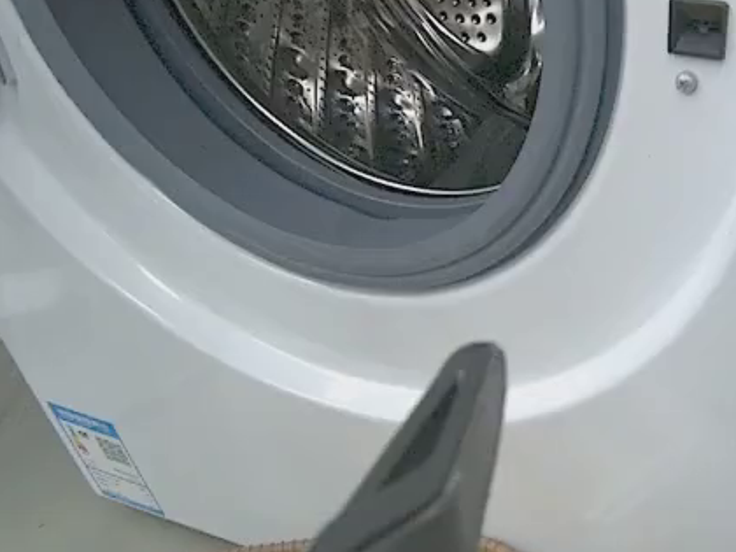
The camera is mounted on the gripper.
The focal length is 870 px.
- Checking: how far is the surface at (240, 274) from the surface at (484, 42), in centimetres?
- Close to 20.8 cm.
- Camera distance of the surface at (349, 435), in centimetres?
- Roughly 58.4 cm from the viewpoint.
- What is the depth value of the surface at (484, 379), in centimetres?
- Close to 11.2 cm.
